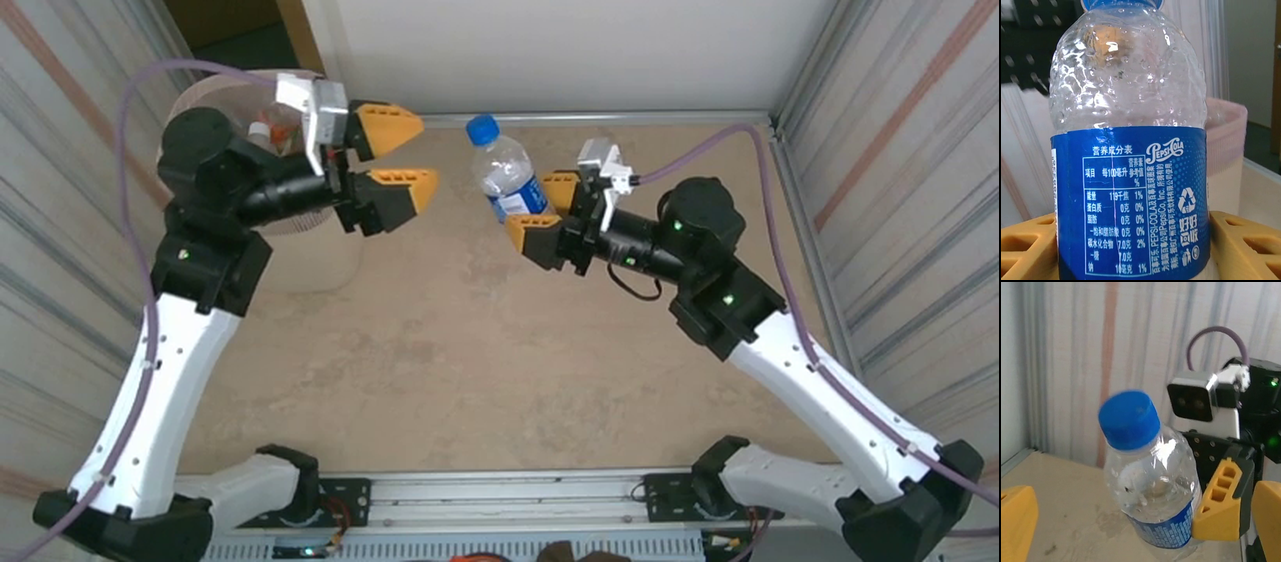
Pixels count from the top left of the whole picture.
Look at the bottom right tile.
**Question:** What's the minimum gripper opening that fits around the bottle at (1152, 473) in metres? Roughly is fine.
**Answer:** 0.06

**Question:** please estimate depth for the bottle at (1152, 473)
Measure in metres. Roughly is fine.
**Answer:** 0.14

